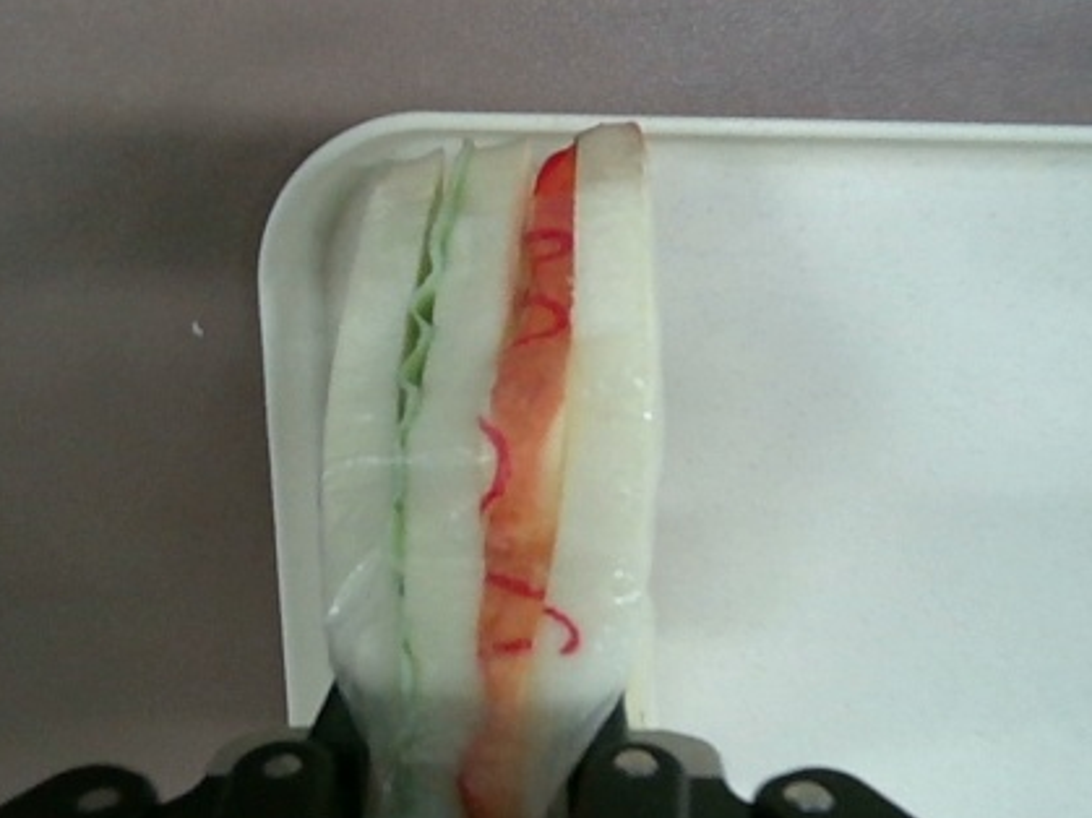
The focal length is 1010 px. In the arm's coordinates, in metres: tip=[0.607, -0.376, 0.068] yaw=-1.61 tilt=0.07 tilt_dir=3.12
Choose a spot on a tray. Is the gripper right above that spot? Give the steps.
Tray: pixel (1025, 504)
Spot straight below the gripper: (489, 683)
Gap right in the picture ≈ 0.116 m
Gap up in the picture ≈ 0.005 m
Picture right, in the arm's axes = (cos(yaw), sin(yaw)) = (cos(-1.61), sin(-1.61)) = (-0.039, -0.999)
Picture up, in the arm's axes = (-sin(yaw), cos(yaw)) = (0.999, -0.039)
Move = gap right × picture right + gap up × picture up = 0.116 × (-0.039, -0.999) + 0.005 × (0.999, -0.039) = (0.000, -0.116) m
Goal = tip + move = (0.607, -0.376) + (0.000, -0.116) = (0.607, -0.492) m
Distance to move = √(0.000² + (-0.116)²) = 0.116 m
Lined up (within 0.02 m)? 0.116 ≥ 0.02, so no
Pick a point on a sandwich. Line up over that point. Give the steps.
Sandwich: pixel (488, 478)
Spot straight below the gripper: (489, 683)
Gap right in the picture ≈ 0.002 m
Gap up in the picture ≈ 0.043 m
Picture right, in the arm's axes = (cos(yaw), sin(yaw)) = (cos(-1.61), sin(-1.61)) = (-0.039, -0.999)
Picture up, in the arm's axes = (-sin(yaw), cos(yaw)) = (0.999, -0.039)
Move = gap right × picture right + gap up × picture up = 0.002 × (-0.039, -0.999) + 0.043 × (0.999, -0.039) = (0.043, -0.004) m
Goal = tip + move = (0.607, -0.376) + (0.043, -0.004) = (0.650, -0.380) m
Distance to move = √(0.043² + (-0.004)²) = 0.043 m
Lined up before the move (within 0.02 m)? 0.043 ≥ 0.02, so no
